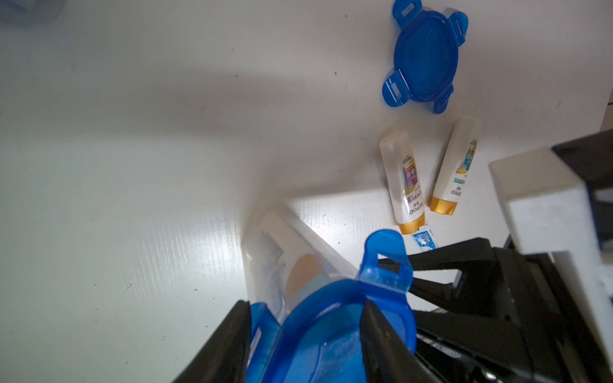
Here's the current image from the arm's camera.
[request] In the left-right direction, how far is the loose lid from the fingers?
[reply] Right: 134 mm
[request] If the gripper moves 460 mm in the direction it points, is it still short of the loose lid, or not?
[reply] Nope
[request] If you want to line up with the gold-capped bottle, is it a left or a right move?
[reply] Right
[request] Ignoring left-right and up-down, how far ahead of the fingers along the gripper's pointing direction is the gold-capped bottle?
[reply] Around 161 mm
